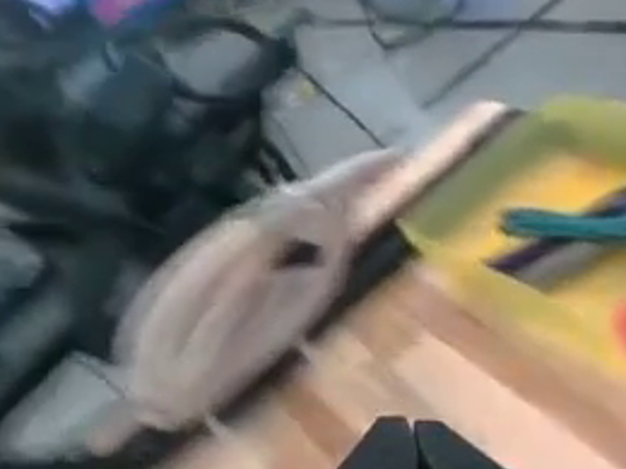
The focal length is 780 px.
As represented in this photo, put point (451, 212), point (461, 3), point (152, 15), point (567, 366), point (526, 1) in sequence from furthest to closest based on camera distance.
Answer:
point (461, 3), point (526, 1), point (152, 15), point (451, 212), point (567, 366)

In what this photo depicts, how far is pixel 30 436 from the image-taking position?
0.885 m

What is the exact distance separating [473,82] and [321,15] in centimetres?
186.7

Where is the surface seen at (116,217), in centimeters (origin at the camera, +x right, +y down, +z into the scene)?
(-10.6, -0.8, 43.5)

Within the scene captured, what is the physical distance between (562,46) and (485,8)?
772 mm

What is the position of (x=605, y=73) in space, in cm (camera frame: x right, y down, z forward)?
(97.4, -53.1, 265.9)

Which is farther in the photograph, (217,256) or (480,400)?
(480,400)

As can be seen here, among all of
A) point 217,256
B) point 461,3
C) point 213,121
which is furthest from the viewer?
point 461,3

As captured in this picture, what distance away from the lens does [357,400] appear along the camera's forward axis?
623mm

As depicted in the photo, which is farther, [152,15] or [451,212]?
[152,15]

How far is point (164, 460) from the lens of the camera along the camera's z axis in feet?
2.275

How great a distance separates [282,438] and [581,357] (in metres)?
0.250

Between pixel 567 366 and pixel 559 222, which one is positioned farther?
pixel 559 222

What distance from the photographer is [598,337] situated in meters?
0.474

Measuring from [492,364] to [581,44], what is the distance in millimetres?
2619

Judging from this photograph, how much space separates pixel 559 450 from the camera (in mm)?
475

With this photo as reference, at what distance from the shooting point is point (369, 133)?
10.646ft

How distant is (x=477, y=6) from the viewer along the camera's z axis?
12.345ft

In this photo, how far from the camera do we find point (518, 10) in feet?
11.280

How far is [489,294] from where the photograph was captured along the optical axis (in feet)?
1.954

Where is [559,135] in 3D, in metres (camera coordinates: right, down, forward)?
(0.224, -0.088, 0.722)

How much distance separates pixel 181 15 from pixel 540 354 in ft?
1.912

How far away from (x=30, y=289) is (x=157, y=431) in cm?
39.9
